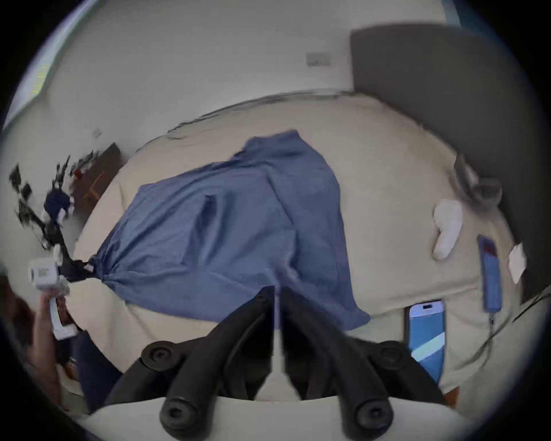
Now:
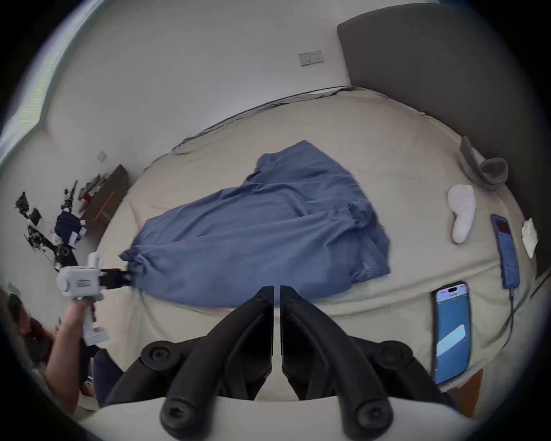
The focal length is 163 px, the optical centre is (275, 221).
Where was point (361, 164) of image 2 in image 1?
[350, 170]
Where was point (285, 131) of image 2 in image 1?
[280, 127]
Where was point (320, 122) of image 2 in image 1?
[316, 123]
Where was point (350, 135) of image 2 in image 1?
[344, 140]
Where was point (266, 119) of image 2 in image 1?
[263, 113]
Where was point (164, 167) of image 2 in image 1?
[156, 150]
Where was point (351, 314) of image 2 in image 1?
hidden
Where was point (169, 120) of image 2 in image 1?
[167, 103]
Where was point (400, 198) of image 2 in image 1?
[385, 209]
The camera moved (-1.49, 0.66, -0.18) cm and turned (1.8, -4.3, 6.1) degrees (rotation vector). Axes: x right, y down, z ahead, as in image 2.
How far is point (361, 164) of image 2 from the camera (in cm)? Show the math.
In image 1: (350, 170)
Lens distortion: too large to triangulate
Depth by eye ≈ 32.8 cm
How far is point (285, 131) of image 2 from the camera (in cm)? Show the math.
In image 1: (280, 127)
Lens distortion: too large to triangulate
Depth by eye ≈ 55.7 cm
